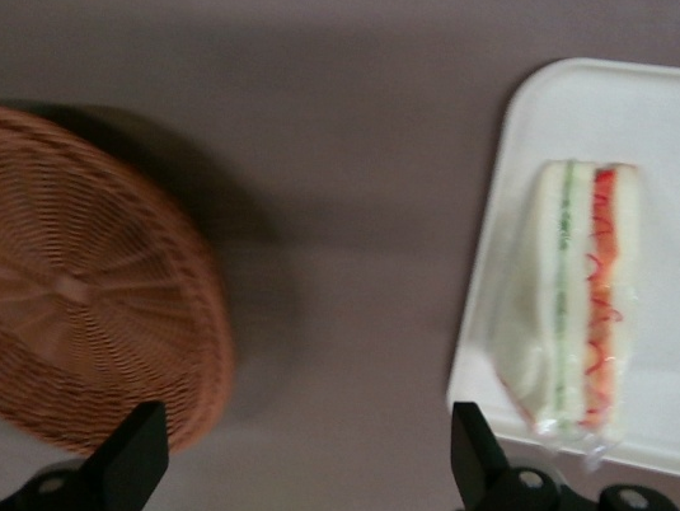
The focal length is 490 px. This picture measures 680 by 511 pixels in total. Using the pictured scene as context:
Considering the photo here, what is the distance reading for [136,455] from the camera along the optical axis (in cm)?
12.8

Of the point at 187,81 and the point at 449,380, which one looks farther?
the point at 449,380

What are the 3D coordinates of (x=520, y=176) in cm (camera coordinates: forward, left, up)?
(28.3, -10.5, 4.6)

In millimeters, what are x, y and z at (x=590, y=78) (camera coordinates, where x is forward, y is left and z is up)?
(251, -132, 93)

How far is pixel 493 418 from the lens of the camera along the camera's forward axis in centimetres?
36.9

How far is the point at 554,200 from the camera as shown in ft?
0.896

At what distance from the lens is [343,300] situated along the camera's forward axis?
358mm

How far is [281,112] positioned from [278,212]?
2.67 inches

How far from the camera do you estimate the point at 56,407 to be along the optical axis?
0.442 meters

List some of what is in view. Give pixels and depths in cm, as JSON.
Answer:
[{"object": "reddish-brown wicker basket", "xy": [66, 280], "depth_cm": 39.4}, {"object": "sandwich", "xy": [578, 295], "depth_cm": 25.6}]

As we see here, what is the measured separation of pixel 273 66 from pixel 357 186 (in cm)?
8.8

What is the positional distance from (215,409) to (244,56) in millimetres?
239

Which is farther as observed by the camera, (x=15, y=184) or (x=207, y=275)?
(x=15, y=184)

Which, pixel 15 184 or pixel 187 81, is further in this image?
pixel 15 184

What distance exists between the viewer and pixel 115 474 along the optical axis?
11.6 centimetres

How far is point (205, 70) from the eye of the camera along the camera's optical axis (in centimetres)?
30.4

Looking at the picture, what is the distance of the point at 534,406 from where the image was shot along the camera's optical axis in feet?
0.868

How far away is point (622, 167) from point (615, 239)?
42 mm
